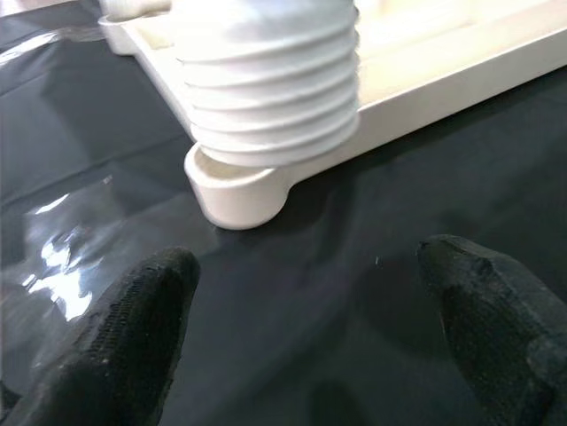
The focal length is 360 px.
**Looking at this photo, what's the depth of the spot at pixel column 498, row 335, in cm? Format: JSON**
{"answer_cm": 6.8}

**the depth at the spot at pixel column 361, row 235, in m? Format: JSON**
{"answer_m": 0.198}

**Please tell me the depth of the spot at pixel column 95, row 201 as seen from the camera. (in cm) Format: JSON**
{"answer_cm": 24.1}

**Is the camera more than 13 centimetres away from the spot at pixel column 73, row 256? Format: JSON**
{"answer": true}

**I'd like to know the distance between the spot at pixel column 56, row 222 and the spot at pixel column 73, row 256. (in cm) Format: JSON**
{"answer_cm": 3.7}

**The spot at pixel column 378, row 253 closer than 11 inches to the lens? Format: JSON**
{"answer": true}

